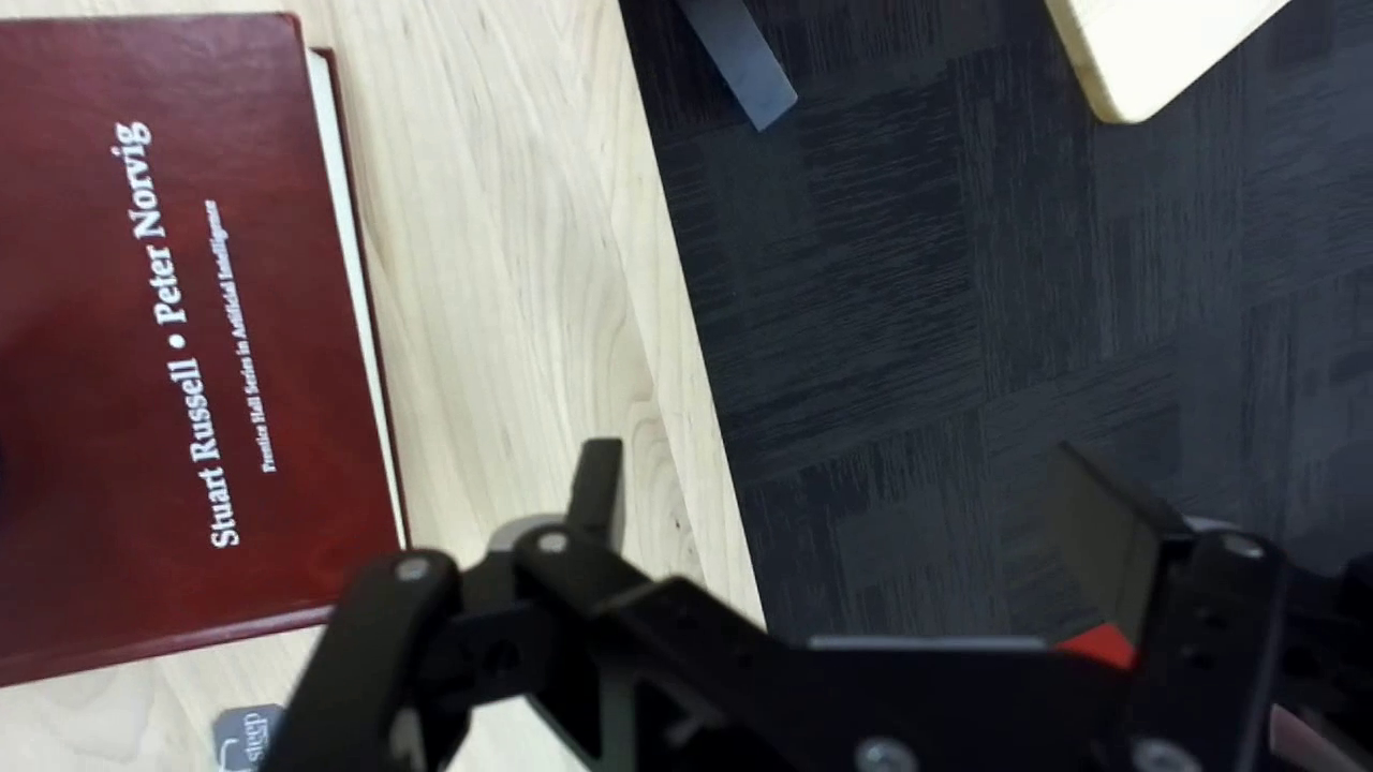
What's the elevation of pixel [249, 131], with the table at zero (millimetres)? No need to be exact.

36 millimetres

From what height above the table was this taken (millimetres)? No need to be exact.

306 millimetres

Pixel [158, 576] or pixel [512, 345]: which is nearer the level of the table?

pixel [512, 345]

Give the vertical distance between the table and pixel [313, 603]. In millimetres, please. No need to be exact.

39 millimetres

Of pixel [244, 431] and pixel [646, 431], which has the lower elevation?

pixel [646, 431]

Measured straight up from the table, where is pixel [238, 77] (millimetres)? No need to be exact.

36 millimetres

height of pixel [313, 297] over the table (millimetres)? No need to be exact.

36 millimetres

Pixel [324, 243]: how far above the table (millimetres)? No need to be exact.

36 millimetres

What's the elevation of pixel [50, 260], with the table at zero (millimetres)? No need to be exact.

36 millimetres

